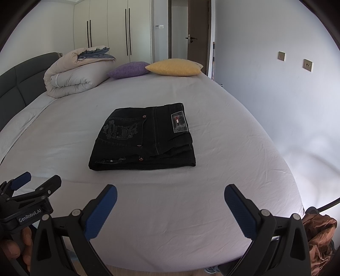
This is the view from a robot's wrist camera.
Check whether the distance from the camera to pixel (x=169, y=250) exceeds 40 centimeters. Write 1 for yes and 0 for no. 0
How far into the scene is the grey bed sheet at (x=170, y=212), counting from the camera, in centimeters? 25.4 centimeters
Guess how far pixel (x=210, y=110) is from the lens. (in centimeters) 55.3 centimeters
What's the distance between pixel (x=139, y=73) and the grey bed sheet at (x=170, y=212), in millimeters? 1224 millimeters
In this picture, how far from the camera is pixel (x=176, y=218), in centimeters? 24.3 centimeters
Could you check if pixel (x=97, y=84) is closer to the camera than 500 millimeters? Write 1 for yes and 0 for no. 0
